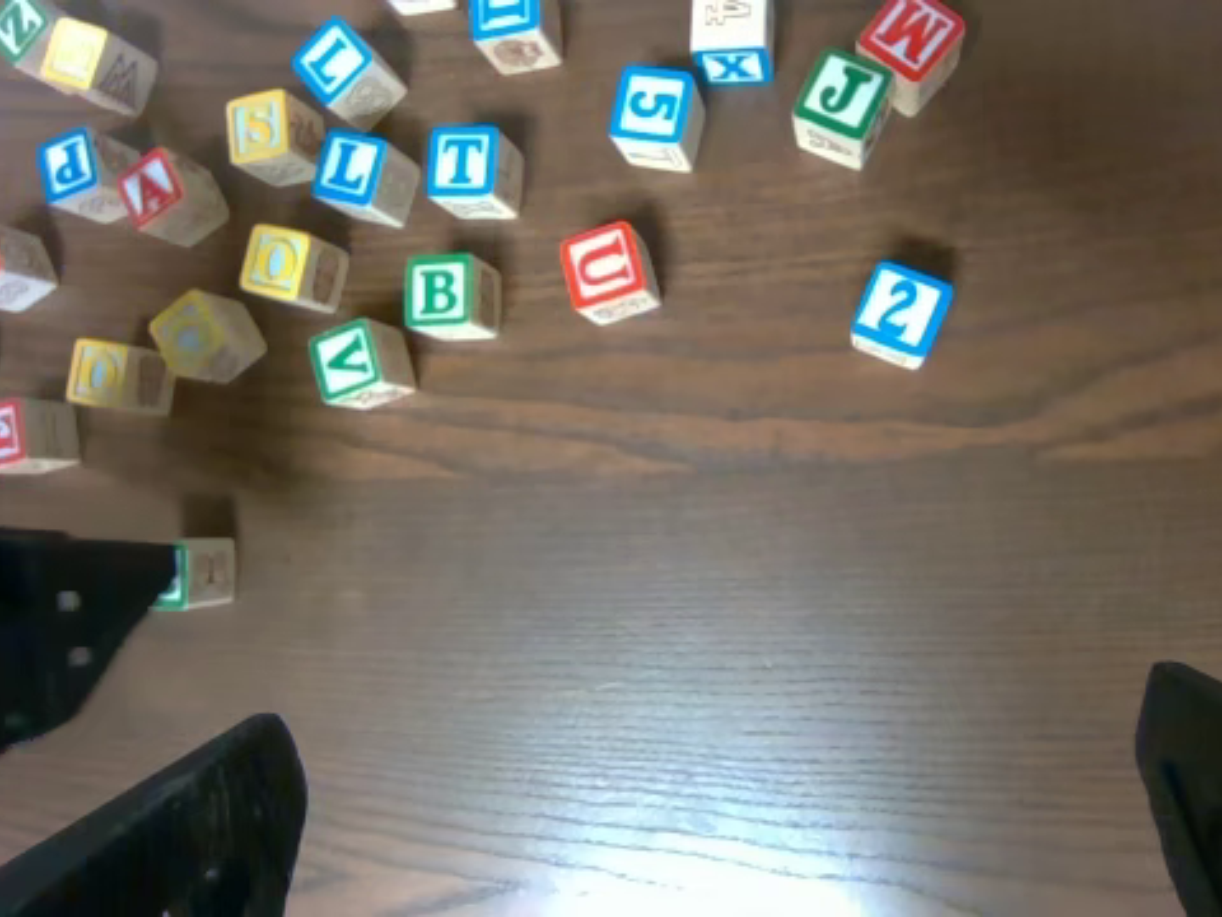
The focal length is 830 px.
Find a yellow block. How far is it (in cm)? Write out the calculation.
Pixel: (276, 255)
Endpoints: (267, 297), (284, 227)
Span in pixels = √((284 - 267)² + (297 - 227)²) = 72 px
Actual span ≈ 3.1 cm
Depth = focal length × actual span / span in pixels = 830 × 3.1 / 72 = 35.7 cm
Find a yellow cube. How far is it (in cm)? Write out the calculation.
Pixel: (207, 340)
Endpoints: (180, 297), (233, 375)
Span in pixels = √((233 - 180)² + (375 - 297)²) = 94 px
Actual span ≈ 4.0 cm
Depth = focal length × actual span / span in pixels = 830 × 4.0 / 94 = 35.3 cm
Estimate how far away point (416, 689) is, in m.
0.370
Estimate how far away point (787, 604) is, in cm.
34.0
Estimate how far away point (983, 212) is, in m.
0.332
